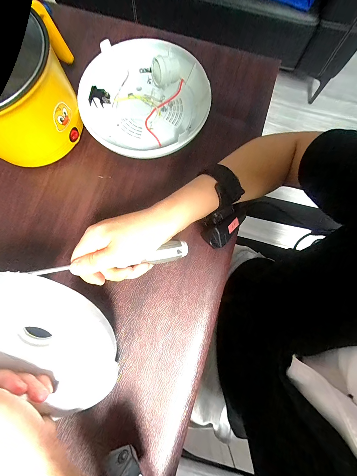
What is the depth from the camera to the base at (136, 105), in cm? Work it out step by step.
Opposite edges: (76, 98), (211, 98)
Real size across the view ≈ 21.9 cm
Apparent size = 211 − 76 = 135 px
Focal length ≈ 220 px
Distance from the camera = focal length × real size ÷ apparent size = 220 × 21.9 ÷ 135 = 35.7 cm
